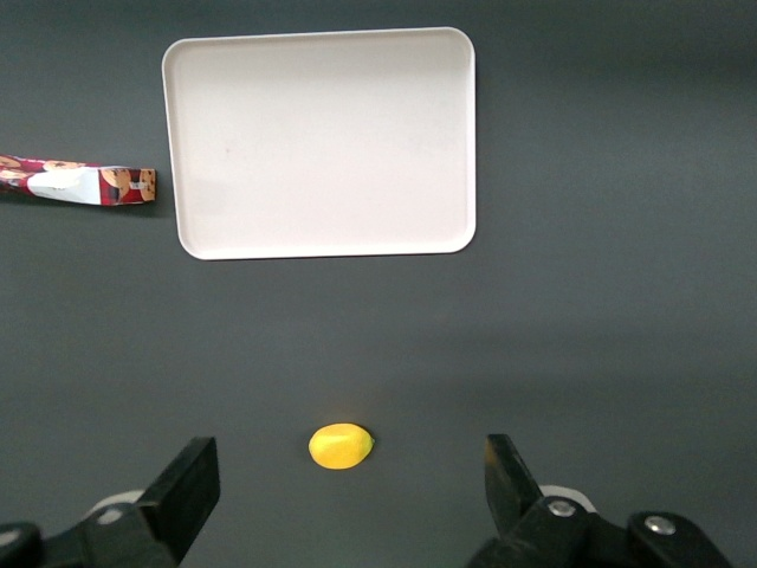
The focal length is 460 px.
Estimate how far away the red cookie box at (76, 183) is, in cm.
54.3
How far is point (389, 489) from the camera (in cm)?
64.7
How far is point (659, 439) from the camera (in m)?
0.620
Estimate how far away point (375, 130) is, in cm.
56.4
